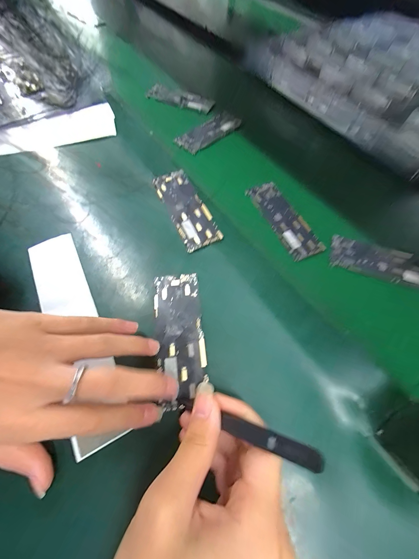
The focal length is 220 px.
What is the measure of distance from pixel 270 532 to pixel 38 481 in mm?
156

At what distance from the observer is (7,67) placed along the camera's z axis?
13.78 inches

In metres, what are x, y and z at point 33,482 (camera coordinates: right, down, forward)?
(-0.121, 0.139, 0.153)

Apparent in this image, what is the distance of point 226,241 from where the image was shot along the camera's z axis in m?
0.26

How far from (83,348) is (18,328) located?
4.3 cm

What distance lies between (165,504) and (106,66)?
0.58 metres

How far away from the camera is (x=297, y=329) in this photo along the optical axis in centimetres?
21.5

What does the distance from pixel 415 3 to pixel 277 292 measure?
0.81m

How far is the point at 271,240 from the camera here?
274 millimetres

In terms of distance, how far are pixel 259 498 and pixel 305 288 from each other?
0.18 m

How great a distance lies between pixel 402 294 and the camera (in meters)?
0.25

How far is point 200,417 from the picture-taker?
14.6 centimetres

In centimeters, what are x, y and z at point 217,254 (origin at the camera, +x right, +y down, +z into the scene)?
(1.0, -2.8, 25.7)

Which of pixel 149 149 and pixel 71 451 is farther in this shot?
pixel 149 149

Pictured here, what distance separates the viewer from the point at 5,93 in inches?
14.33

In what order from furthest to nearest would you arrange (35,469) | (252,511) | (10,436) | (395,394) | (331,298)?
(331,298) → (395,394) → (35,469) → (10,436) → (252,511)

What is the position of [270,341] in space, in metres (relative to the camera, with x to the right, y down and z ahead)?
(0.057, 0.058, 0.210)

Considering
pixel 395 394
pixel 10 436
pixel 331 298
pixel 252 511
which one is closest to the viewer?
pixel 252 511

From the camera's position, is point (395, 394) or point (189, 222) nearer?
point (395, 394)

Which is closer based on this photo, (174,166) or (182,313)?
(182,313)

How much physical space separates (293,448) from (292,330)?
11.0 centimetres

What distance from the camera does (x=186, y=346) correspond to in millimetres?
207

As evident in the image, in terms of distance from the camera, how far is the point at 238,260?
10.08 inches
